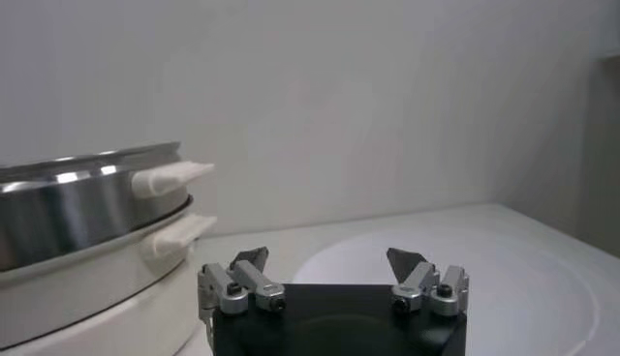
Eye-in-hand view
So is the surface at (351,146) further from the camera than 350 millimetres, would you say? (Y/N) Answer: Y
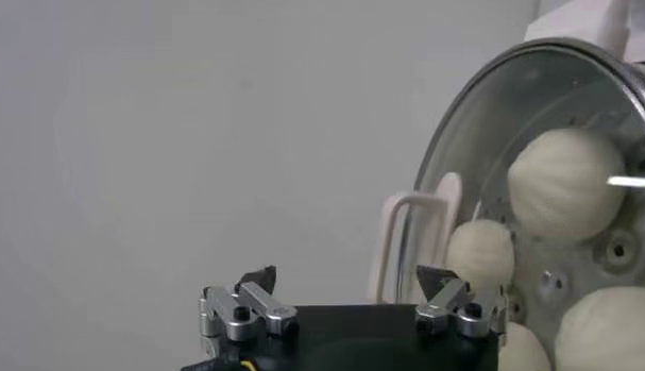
So is the surface at (543,281) further from the camera than 120 millimetres, would you say? (Y/N) Answer: Y
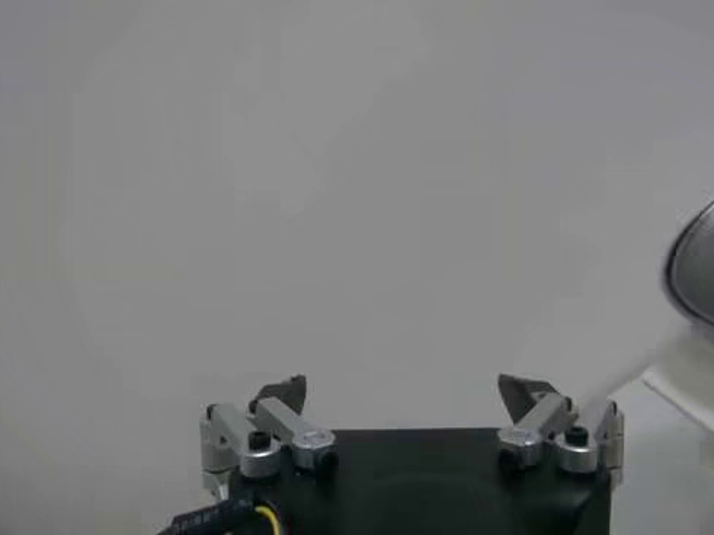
So is the surface at (461,339) further from the camera than 400 millimetres, would you say? (Y/N) Answer: Y
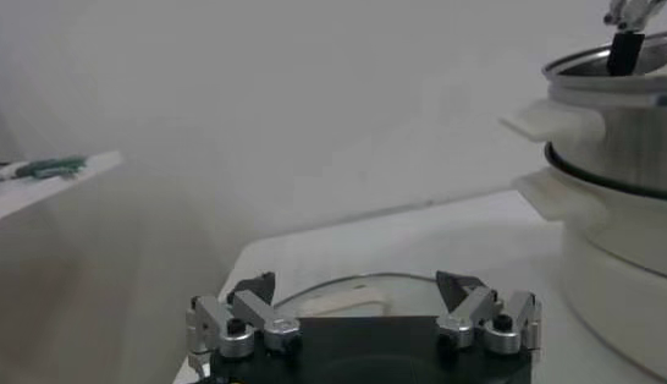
So is the surface at (65,273) further from the camera than 300 millimetres, would you say? (Y/N) Answer: Y
